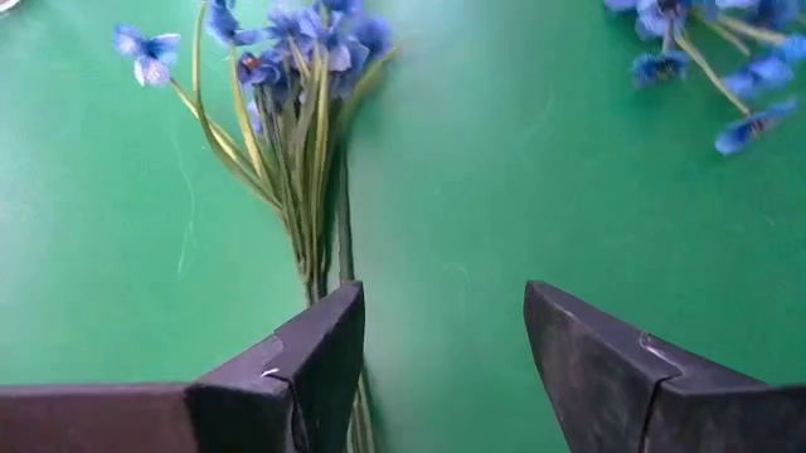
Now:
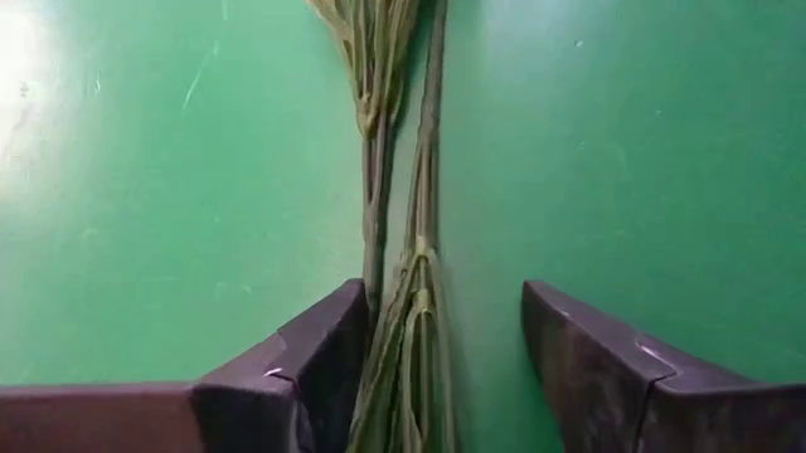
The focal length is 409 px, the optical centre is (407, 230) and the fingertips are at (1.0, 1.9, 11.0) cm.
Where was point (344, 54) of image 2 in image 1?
[284, 226]
